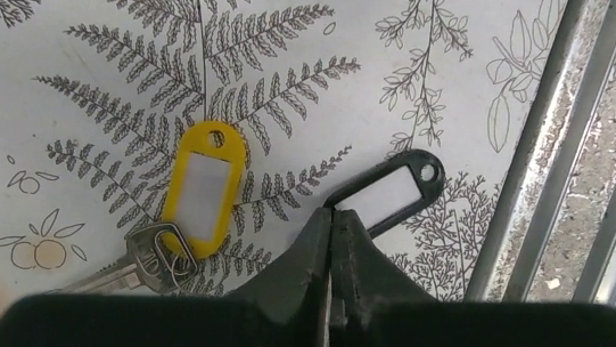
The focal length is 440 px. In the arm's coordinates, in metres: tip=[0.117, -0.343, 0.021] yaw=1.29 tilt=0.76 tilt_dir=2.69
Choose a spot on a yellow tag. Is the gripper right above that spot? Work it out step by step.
Yellow tag: pixel (203, 187)
Going straight down, the gripper lands at: (326, 212)
Gap right in the picture ≈ -0.042 m
Gap up in the picture ≈ 0.010 m
Picture right, in the arm's axes = (cos(yaw), sin(yaw)) = (cos(1.29), sin(1.29)) = (0.277, 0.961)
Picture up, in the arm's axes = (-sin(yaw), cos(yaw)) = (-0.961, 0.277)
Move = gap right × picture right + gap up × picture up = -0.042 × (0.277, 0.961) + 0.010 × (-0.961, 0.277) = (-0.021, -0.038) m
Goal = tip + move = (0.117, -0.343) + (-0.021, -0.038) = (0.096, -0.381) m
Length of the move = √((-0.021)² + (-0.038)²) = 0.043 m
Lined up (within 0.02 m)? 0.043 ≥ 0.02, so no
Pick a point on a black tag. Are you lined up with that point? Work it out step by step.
Black tag: pixel (388, 191)
Going straight down, the gripper lands at: (326, 212)
Gap right in the picture ≈ 0.022 m
Gap up in the picture ≈ 0.007 m
Picture right, in the arm's axes = (cos(yaw), sin(yaw)) = (cos(1.29), sin(1.29)) = (0.277, 0.961)
Picture up, in the arm's axes = (-sin(yaw), cos(yaw)) = (-0.961, 0.277)
Move = gap right × picture right + gap up × picture up = 0.022 × (0.277, 0.961) + 0.007 × (-0.961, 0.277) = (-0.001, 0.023) m
Goal = tip + move = (0.117, -0.343) + (-0.001, 0.023) = (0.116, -0.320) m
Length of the move = √((-0.001)² + 0.023²) = 0.023 m
Lined up (within 0.02 m)? 0.023 ≥ 0.02, so no
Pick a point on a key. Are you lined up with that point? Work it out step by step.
Key: pixel (141, 260)
Going straight down, the gripper lands at: (326, 212)
Gap right in the picture ≈ -0.063 m
Gap up in the picture ≈ -0.015 m
Picture right, in the arm's axes = (cos(yaw), sin(yaw)) = (cos(1.29), sin(1.29)) = (0.277, 0.961)
Picture up, in the arm's axes = (-sin(yaw), cos(yaw)) = (-0.961, 0.277)
Move = gap right × picture right + gap up × picture up = -0.063 × (0.277, 0.961) + (-0.015) × (-0.961, 0.277) = (-0.003, -0.065) m
Goal = tip + move = (0.117, -0.343) + (-0.003, -0.065) = (0.114, -0.408) m
Length of the move = √((-0.003)² + (-0.065)²) = 0.065 m
Lined up (within 0.02 m)? 0.065 ≥ 0.02, so no
